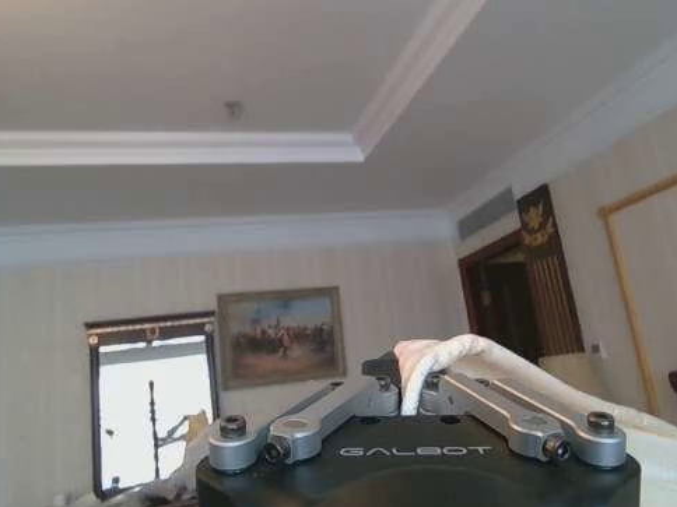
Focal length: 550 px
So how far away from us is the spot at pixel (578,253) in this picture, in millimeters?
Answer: 2848 mm
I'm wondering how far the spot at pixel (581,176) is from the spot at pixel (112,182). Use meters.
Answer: 2.413 m
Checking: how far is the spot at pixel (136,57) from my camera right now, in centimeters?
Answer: 206.6 cm
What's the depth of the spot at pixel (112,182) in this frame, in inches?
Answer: 113.2 in
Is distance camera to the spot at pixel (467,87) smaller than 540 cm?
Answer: yes
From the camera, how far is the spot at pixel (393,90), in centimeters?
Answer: 246.9 cm
